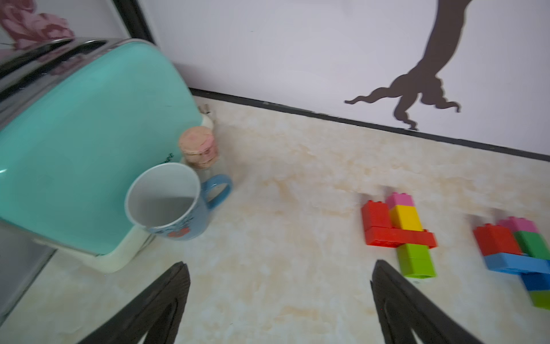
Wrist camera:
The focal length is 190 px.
Looking through the camera, the point at x=330, y=127 is about 45.1 centimeters away.
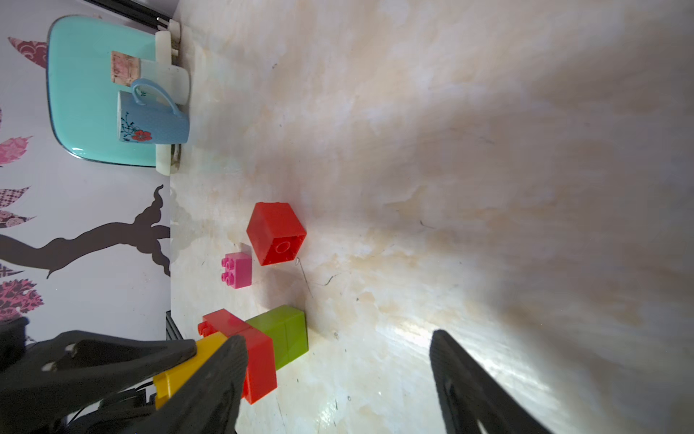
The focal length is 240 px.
Looking through the camera, the point at x=346, y=131 is about 17.2 centimeters away.
